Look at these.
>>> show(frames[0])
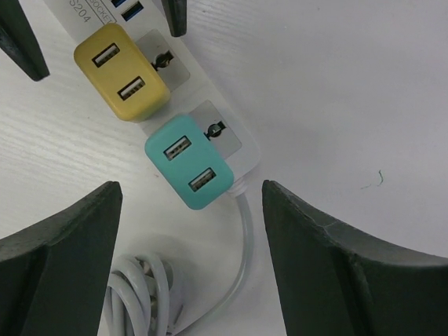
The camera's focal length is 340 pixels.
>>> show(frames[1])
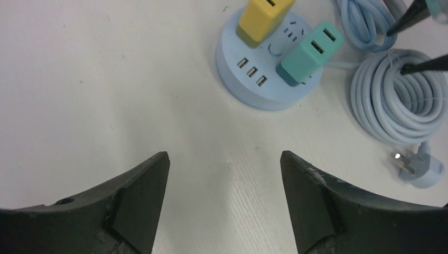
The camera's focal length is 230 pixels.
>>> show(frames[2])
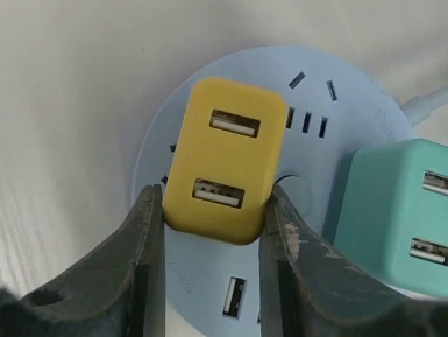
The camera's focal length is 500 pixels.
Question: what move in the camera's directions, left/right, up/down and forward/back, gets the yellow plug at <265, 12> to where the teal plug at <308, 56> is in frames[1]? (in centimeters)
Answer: 3.5 centimetres to the right, 3.6 centimetres down and 0.1 centimetres back.

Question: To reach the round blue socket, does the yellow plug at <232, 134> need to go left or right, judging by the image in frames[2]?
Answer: Right.

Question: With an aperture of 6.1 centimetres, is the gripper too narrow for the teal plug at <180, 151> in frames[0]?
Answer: No.

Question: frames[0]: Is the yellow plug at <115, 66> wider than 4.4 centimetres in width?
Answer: No.

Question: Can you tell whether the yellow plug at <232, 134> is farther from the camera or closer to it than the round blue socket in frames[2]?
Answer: Closer.

